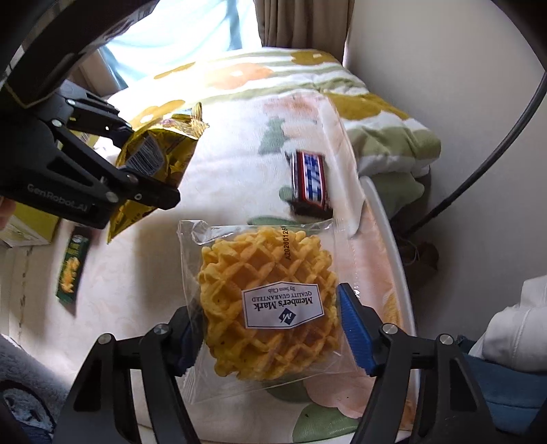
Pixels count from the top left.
From where this photo was taken, how far away is the point at <326, 123>? Measure in cm. Leave out the unit.
Answer: 23
Who is nearer to the camera, the point at <145, 288> or the point at <166, 159>?
Answer: point at <166, 159>
I need to know which is nearer the camera, the point at <254, 273> or the point at <414, 115>.
Answer: point at <254, 273>
The point at <166, 159> to the point at <414, 115>, how far? Measure in cm. Leave out the unit.
Answer: 83
How far from the point at <205, 291> is the point at <273, 402>? Measure in cm. Leave out the unit.
Answer: 10
What's the spatial distance between the point at <254, 273> and the point at <145, 288>? Measure in cm. Leave out the unit.
Answer: 12
